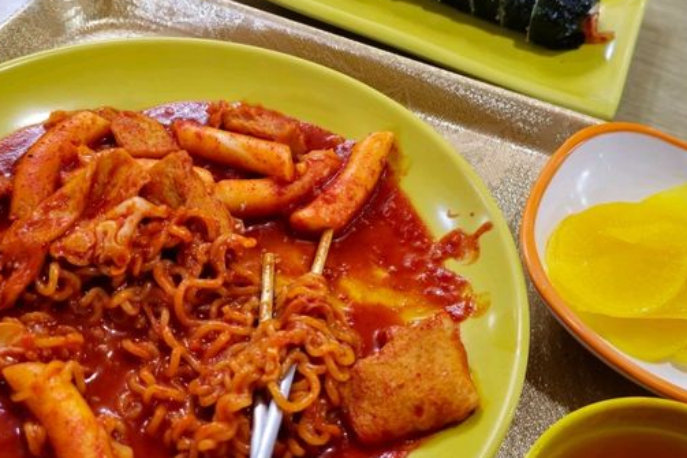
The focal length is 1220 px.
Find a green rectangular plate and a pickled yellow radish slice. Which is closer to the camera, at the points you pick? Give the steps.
Green rectangular plate: pixel (443, 22), depth ≈ 62.5 cm
Pickled yellow radish slice: pixel (612, 270), depth ≈ 45.6 cm
Compare the depths: 45.6 < 62.5
Answer: pickled yellow radish slice
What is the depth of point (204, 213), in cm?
46.8
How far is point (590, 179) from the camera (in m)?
0.50
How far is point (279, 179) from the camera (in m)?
0.49
